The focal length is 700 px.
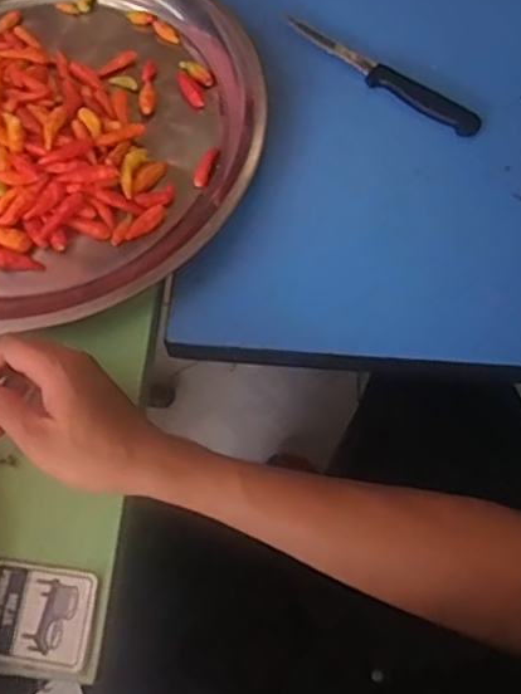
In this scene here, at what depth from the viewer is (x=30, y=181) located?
1.747ft

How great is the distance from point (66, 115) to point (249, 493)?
0.335 meters

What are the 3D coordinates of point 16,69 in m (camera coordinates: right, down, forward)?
(-0.216, -0.247, 0.577)

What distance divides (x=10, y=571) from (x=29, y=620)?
0.104 feet

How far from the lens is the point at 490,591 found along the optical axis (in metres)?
0.435

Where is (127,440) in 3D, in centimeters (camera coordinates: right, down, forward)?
(-8.2, 5.4, 43.3)

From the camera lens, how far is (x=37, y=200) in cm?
53.3

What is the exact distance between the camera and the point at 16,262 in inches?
20.81

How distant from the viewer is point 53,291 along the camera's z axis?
53.4 cm

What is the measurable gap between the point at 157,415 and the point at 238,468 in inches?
30.49

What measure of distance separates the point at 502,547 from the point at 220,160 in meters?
0.337

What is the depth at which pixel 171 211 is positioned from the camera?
1.823 ft

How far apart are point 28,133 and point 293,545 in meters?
0.372

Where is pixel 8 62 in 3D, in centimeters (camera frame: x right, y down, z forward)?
(-22.8, -25.8, 58.6)

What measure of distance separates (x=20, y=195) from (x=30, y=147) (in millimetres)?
41

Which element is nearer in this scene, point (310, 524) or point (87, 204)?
point (310, 524)

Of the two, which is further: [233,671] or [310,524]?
[233,671]

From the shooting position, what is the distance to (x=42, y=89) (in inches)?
22.36

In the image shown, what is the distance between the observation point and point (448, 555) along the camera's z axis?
1.419 ft

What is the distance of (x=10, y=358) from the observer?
436 millimetres
